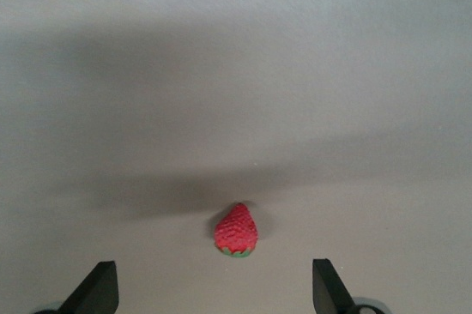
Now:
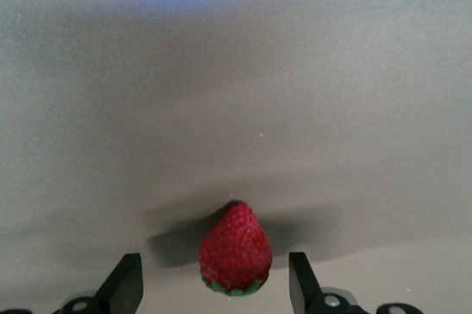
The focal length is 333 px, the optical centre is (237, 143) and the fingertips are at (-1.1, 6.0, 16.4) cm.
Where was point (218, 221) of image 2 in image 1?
[227, 215]
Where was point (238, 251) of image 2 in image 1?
[239, 233]
